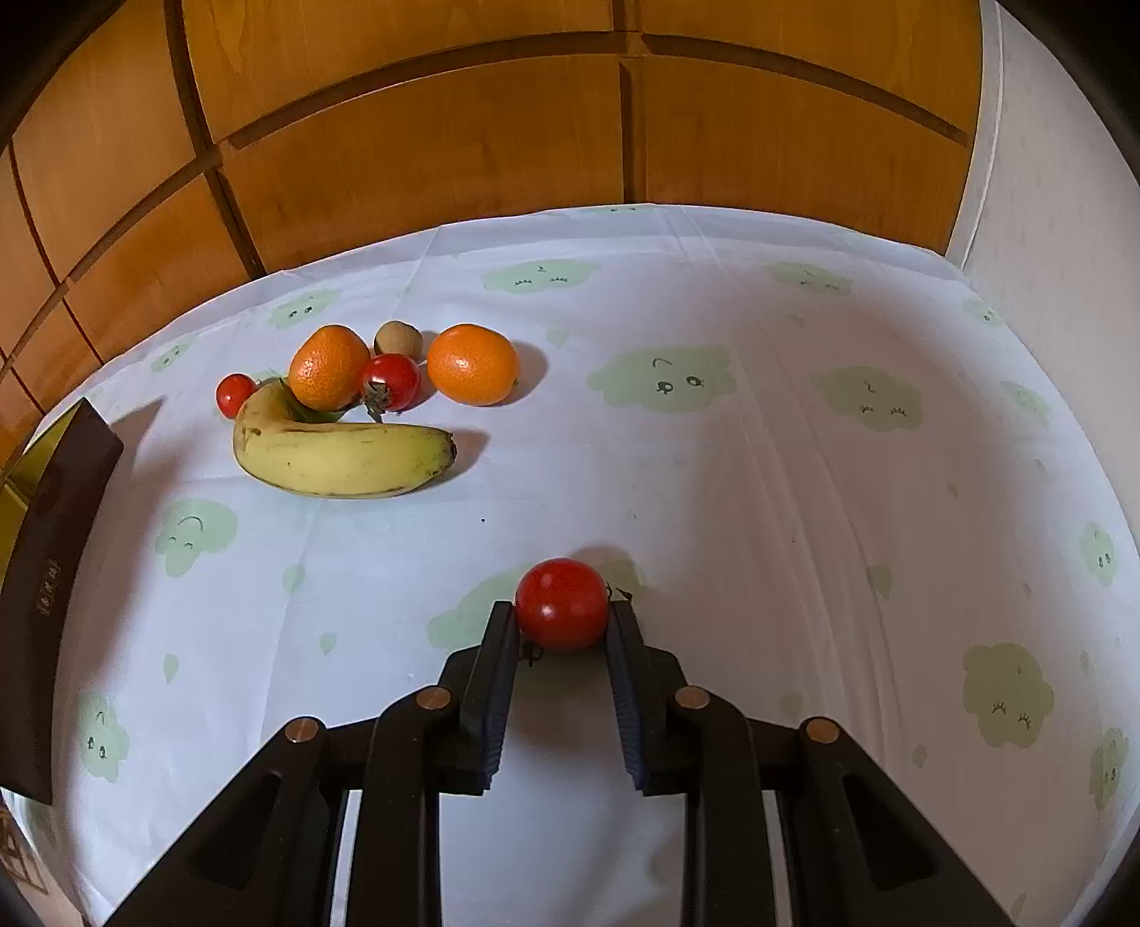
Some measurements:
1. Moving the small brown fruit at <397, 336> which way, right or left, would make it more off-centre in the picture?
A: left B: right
A
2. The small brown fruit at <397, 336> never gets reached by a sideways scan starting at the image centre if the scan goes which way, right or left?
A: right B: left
A
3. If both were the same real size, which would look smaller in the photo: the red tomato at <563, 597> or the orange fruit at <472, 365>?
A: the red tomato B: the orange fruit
B
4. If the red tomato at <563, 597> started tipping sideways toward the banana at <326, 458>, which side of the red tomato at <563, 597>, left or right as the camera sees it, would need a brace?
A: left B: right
A
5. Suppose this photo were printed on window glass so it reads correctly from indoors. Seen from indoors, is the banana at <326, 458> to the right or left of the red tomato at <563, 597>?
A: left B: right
A
